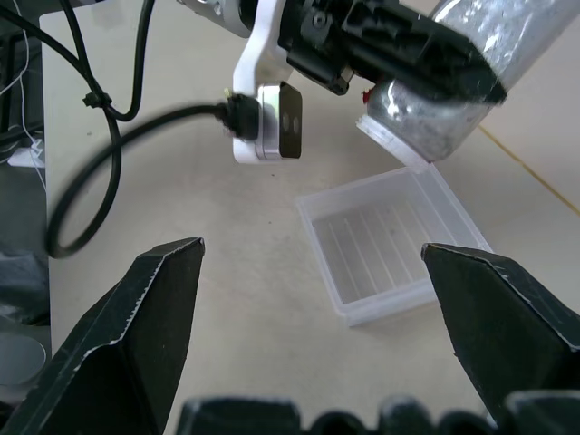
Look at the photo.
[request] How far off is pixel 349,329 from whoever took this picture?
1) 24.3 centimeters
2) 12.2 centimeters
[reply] 1)
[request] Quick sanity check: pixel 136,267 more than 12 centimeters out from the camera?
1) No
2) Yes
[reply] 1)
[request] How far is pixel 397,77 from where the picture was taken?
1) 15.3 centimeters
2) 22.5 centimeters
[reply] 1)
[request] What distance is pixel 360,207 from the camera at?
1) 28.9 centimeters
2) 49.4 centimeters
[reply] 1)
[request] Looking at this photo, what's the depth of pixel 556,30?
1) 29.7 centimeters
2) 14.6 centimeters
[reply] 2)
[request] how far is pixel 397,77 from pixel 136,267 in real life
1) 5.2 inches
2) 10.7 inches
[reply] 1)
